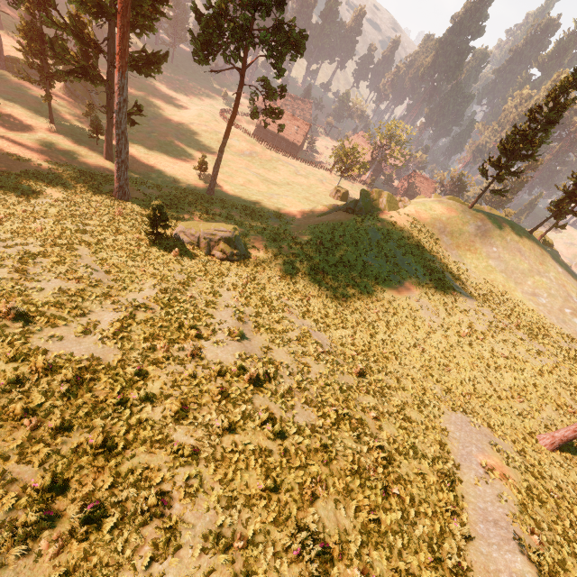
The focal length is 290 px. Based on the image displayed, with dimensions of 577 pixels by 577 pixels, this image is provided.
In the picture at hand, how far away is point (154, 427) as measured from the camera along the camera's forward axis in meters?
8.78

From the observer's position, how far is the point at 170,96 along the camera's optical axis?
218 ft

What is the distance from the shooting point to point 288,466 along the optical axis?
28.9 feet

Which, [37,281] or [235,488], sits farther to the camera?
[37,281]

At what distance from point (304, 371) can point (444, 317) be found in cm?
1570

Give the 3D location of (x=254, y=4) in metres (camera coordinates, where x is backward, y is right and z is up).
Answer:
(-23.95, -2.81, 23.54)

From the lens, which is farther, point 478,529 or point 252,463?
point 478,529

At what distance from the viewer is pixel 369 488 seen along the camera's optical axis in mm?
9398

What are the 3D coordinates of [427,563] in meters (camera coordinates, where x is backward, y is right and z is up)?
(-8.20, 3.96, -7.82)

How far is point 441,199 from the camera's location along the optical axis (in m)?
40.3

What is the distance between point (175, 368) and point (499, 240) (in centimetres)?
4076

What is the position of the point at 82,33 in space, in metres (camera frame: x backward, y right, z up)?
(-27.08, -19.34, 23.90)

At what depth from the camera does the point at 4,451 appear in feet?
23.0

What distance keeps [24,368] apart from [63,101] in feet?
180

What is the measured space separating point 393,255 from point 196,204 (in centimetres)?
2262

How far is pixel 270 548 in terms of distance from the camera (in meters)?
6.83

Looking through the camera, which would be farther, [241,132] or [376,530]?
[241,132]

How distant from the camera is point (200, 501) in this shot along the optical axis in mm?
7191

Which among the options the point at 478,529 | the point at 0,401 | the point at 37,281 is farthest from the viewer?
the point at 37,281

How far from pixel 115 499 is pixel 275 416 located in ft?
17.0

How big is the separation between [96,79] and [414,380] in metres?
39.5

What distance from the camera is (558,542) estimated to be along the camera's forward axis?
1026 centimetres

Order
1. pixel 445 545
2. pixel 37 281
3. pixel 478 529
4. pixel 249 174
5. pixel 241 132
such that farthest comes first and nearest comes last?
pixel 241 132 → pixel 249 174 → pixel 37 281 → pixel 478 529 → pixel 445 545
